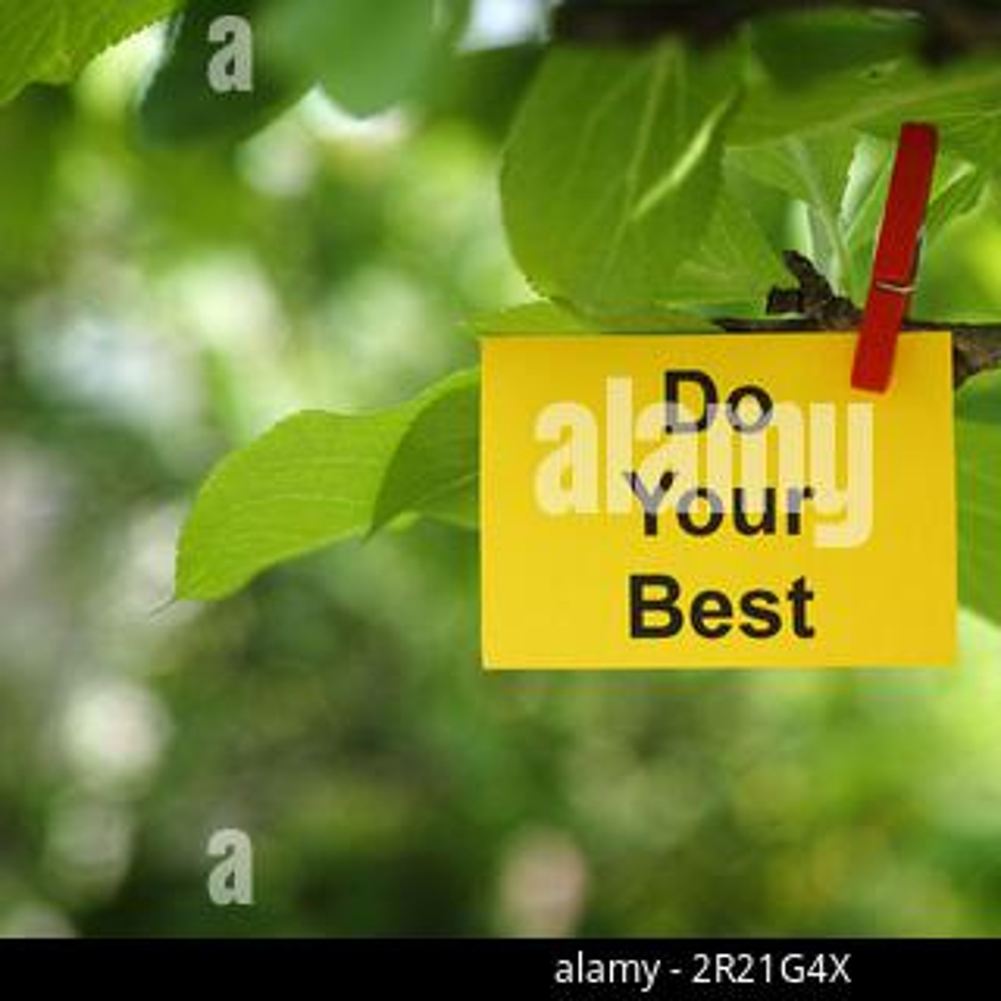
The depth of the red clothespin at (896, 258) is 43 centimetres.
At full length, the red clothespin at (896, 258) measures close to 4 centimetres.
The true length of the yellow paper note at (717, 505), not its pixel size, is 7 centimetres.
